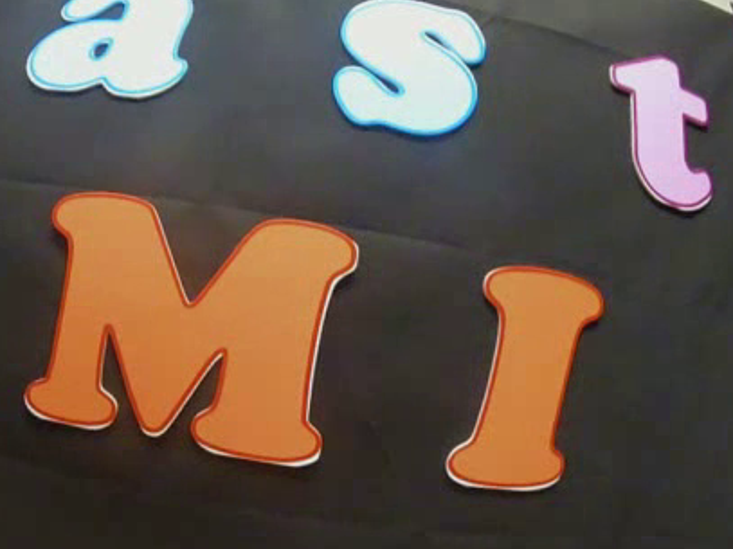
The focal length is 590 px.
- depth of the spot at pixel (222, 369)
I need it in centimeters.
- Approx. 70.9 cm.
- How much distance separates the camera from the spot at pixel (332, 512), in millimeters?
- Approx. 714 mm.
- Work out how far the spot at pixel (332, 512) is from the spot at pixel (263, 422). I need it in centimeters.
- Approx. 17.1 cm.
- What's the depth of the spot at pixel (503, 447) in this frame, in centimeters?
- Approx. 75.8 cm.
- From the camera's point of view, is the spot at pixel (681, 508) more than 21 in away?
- Yep.
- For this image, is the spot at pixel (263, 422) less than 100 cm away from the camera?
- Yep.
